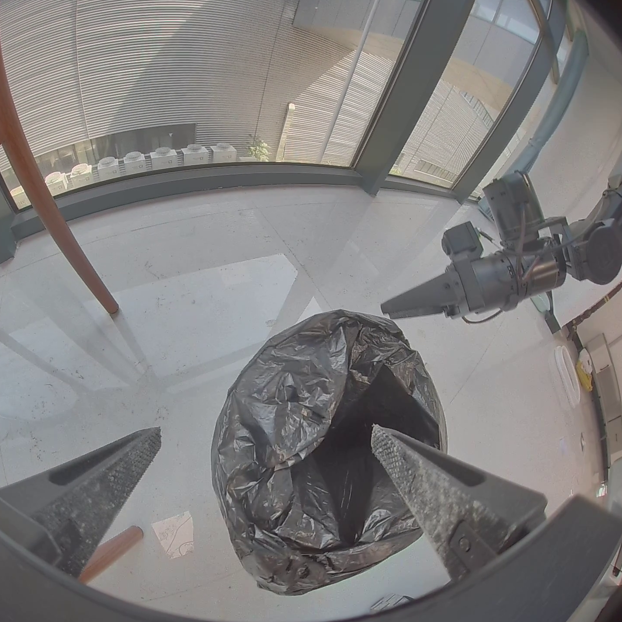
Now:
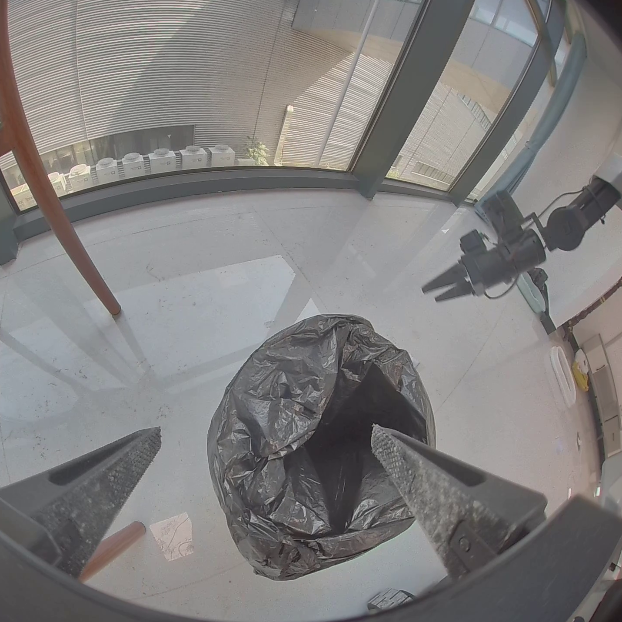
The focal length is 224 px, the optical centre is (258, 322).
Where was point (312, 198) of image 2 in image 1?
[315, 196]
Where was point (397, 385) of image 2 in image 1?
[408, 388]
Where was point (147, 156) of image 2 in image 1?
[149, 155]
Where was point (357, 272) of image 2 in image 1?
[360, 270]
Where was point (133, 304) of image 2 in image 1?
[131, 303]
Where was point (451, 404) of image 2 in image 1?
[457, 405]
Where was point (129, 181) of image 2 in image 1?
[129, 177]
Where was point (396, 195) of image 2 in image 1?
[399, 192]
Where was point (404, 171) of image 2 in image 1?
[406, 169]
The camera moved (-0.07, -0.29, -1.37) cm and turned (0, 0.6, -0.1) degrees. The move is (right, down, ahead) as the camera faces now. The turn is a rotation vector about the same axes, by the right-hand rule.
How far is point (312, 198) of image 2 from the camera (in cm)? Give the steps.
In image 1: (315, 196)
Lens distortion: too large to triangulate
Depth ≈ 81.1 cm
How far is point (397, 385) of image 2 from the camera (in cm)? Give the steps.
In image 1: (408, 388)
Lens distortion: too large to triangulate
Depth ≈ 20.1 cm
